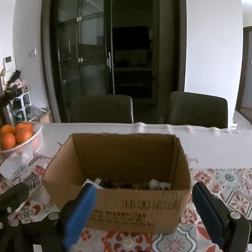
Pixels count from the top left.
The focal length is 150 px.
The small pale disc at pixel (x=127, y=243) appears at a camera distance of 23.3 centimeters.
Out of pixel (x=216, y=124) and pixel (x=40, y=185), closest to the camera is pixel (x=40, y=185).
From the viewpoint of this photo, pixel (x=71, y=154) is 32.2 centimeters away.
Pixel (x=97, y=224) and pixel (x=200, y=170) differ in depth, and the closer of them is pixel (x=97, y=224).
